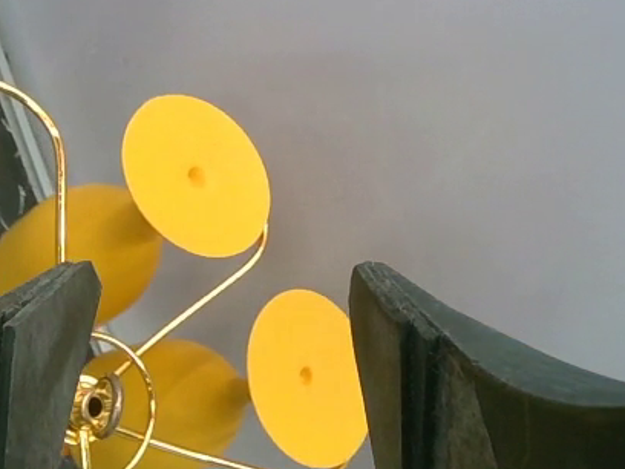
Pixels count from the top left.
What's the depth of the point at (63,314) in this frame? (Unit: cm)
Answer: 12.5cm
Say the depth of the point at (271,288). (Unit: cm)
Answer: 43.7cm
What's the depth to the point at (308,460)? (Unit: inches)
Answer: 9.7in
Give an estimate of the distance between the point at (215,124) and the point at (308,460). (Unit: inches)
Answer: 5.8in
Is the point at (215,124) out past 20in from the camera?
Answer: no
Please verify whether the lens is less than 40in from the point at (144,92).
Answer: yes
